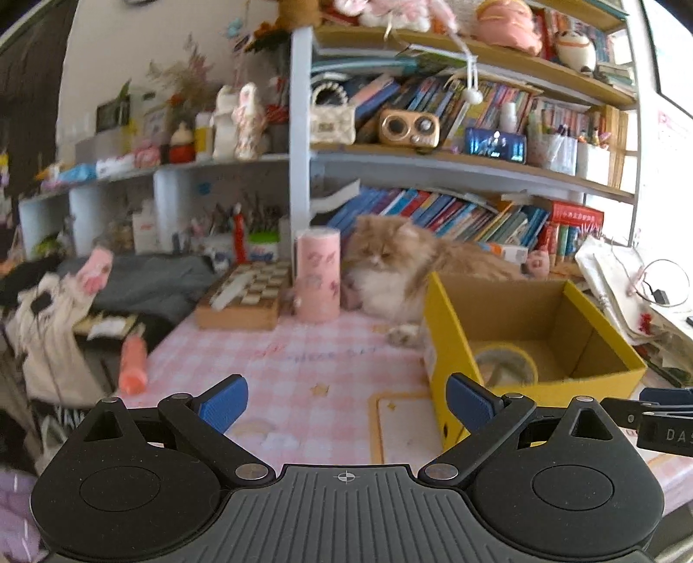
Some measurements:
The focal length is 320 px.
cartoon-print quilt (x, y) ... can't see any cartoon-print quilt
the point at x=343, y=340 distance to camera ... 54.1 centimeters
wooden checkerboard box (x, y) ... x=243, y=298
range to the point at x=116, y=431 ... 7.2 centimeters
